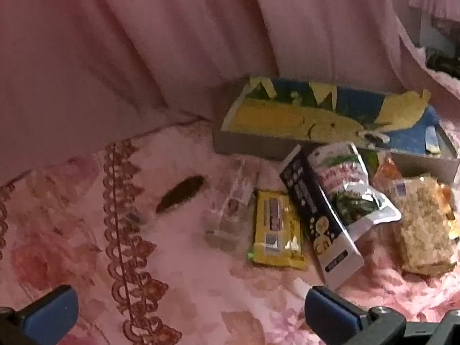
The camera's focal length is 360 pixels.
distance between the flat dark carton located at x=321, y=220 and the yellow bar wrapper located at x=273, y=230: 49 mm.
the yellow bar wrapper width (real): 52 mm.
